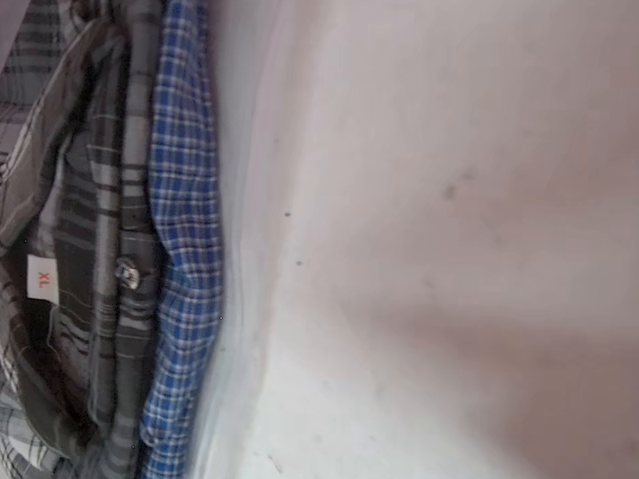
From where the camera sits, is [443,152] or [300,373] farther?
[300,373]

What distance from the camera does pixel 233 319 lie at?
17.7cm

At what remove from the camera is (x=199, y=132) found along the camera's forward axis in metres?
0.170

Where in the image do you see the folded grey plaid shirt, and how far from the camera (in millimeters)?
(84,223), 185 millimeters

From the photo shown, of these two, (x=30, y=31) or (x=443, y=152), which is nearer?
(x=443, y=152)

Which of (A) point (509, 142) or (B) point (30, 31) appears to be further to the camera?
(B) point (30, 31)

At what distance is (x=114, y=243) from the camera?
16.8 cm

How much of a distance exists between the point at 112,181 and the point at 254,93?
6.2 cm

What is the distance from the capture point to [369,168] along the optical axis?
0.137 m

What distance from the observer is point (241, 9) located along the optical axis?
18.1 centimetres

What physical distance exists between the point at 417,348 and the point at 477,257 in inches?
1.08

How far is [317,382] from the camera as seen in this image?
0.482 feet

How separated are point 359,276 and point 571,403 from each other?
0.197ft

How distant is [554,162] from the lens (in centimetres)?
10.7

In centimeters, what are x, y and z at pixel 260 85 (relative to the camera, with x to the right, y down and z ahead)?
(-2.3, -5.3, 17.3)

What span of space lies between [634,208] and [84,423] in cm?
21.0

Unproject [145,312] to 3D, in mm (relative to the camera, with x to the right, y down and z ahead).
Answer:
(-70, 27, 173)

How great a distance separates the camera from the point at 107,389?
0.579 feet
